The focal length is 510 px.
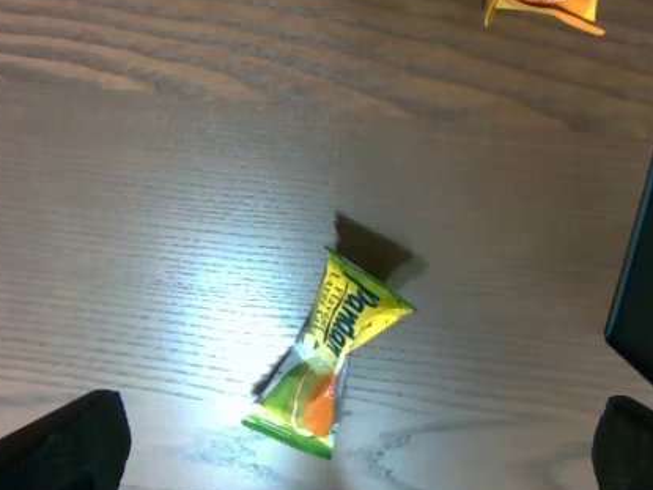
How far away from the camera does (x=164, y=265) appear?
293mm

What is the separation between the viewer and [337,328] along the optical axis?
0.265m

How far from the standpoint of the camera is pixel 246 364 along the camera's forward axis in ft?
1.015

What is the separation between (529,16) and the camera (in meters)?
0.253

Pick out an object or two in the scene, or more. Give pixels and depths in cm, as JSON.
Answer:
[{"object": "table", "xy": [87, 145], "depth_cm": 27.6}, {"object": "green packet", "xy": [323, 350], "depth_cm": 27.3}]

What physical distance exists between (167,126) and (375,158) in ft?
0.362

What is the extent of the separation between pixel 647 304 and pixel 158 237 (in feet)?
0.881

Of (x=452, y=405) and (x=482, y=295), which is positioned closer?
(x=482, y=295)

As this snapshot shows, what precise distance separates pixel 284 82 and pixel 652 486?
0.236 meters

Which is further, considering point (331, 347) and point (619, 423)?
point (331, 347)

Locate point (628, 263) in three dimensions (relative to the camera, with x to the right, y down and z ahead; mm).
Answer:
(173, 11, 281)

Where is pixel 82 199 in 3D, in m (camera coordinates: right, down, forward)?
(-0.132, -0.025, 0.284)

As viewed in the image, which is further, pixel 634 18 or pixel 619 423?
pixel 634 18

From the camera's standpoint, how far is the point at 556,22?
253 millimetres

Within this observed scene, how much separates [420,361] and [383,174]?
116 mm

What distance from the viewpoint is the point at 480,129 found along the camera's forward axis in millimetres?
269

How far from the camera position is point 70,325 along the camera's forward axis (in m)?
0.304

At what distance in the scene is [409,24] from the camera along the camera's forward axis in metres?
0.256
